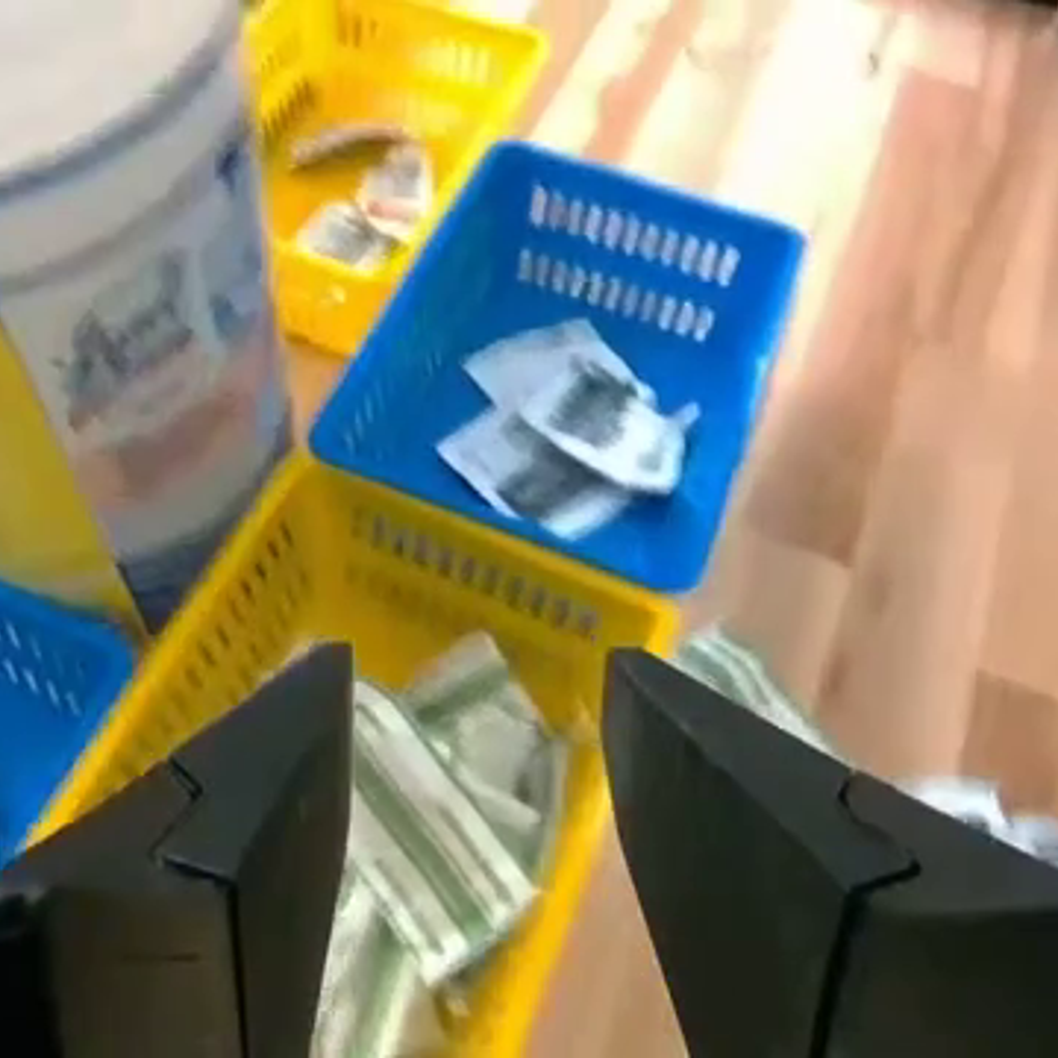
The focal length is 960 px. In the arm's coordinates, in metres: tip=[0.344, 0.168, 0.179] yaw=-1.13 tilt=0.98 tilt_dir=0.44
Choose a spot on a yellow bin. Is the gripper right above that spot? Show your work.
Yellow bin: pixel (462, 589)
Where the gripper would land: (453, 965)
Offset right in the picture ≈ 0.004 m
Offset up in the picture ≈ 0.099 m
Picture right, in the arm's axes = (cos(yaw), sin(yaw)) = (cos(-1.13), sin(-1.13)) = (0.427, -0.904)
Picture up, in the arm's axes = (-sin(yaw), cos(yaw)) = (0.904, 0.427)
Move = offset right × picture right + offset up × picture up = 0.004 × (0.427, -0.904) + 0.099 × (0.904, 0.427) = (0.091, 0.039) m
New position = tip + move = (0.344, 0.168) + (0.091, 0.039) = (0.435, 0.207) m
Length of the move = √(0.091² + 0.039²) = 0.099 m
Lined up (within 0.02 m)? 0.099 ≥ 0.02, so no
